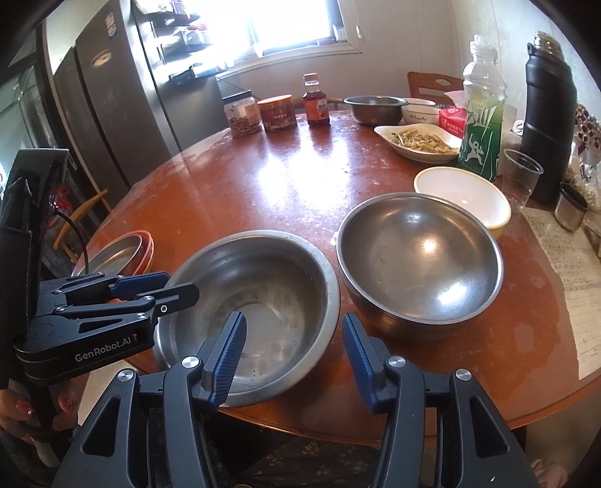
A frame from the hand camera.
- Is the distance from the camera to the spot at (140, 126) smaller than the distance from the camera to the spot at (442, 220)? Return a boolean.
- False
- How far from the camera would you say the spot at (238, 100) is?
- 54.5cm
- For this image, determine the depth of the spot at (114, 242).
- 28.0cm
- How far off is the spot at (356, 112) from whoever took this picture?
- 48.8cm
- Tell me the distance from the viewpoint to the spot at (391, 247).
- 16.8cm
